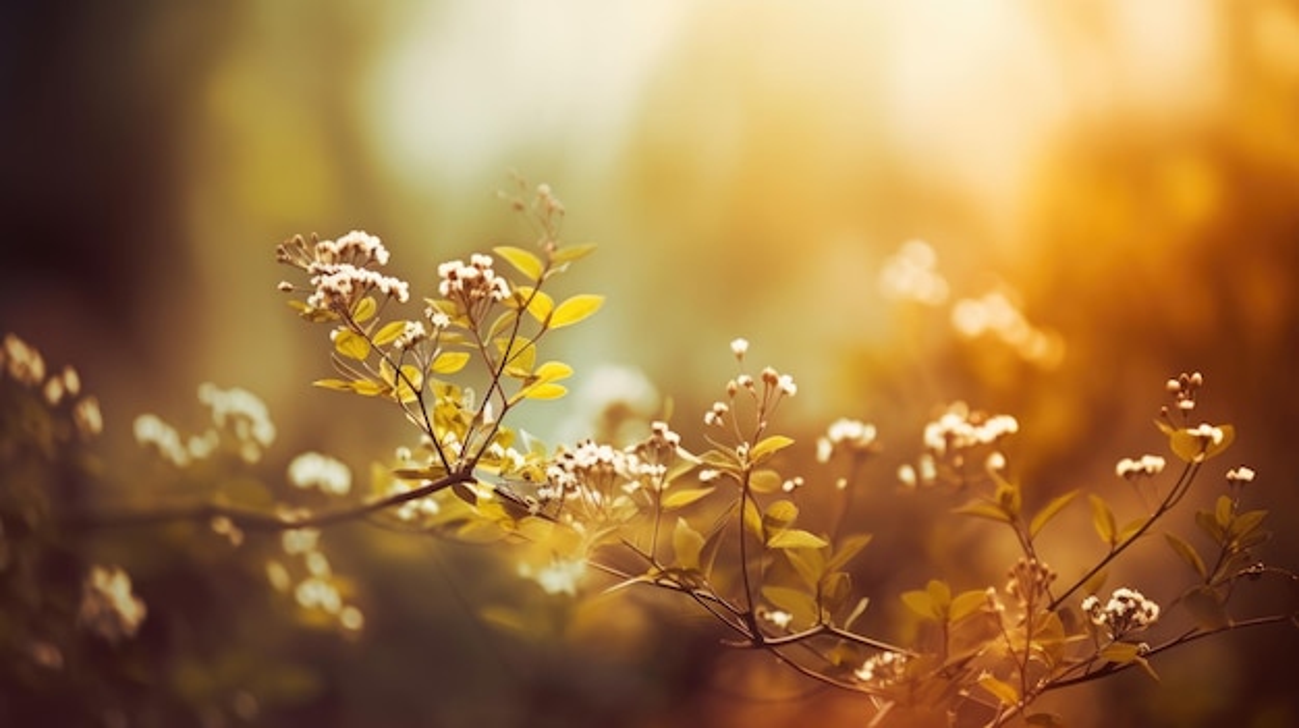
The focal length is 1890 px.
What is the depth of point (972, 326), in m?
0.857
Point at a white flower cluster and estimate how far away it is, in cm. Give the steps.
Pixel: (609, 476)
Endpoints: (542, 500), (679, 444)
Size in the image = √((679 − 542)² + (500 − 444)²) = 148 px
Physical size ≈ 4.5 cm
Depth = focal length × physical size / size in the image = 1890 × 4.5 / 148 = 57.5 cm
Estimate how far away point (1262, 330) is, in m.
0.804
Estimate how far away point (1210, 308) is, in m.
0.821
